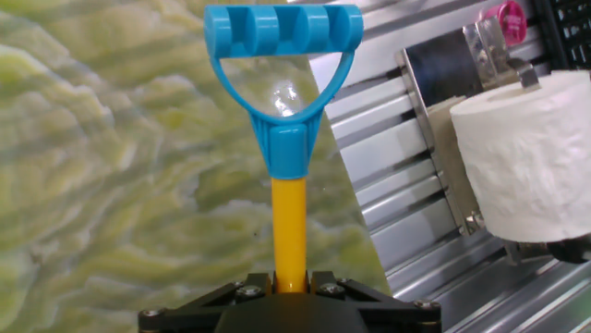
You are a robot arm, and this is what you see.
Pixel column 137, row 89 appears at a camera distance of 30.0cm.
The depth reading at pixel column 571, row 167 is 28.4cm.
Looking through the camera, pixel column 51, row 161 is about 28.1cm away.
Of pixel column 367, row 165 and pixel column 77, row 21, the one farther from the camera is pixel column 367, row 165.
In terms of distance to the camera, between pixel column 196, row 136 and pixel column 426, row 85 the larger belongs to pixel column 426, row 85.
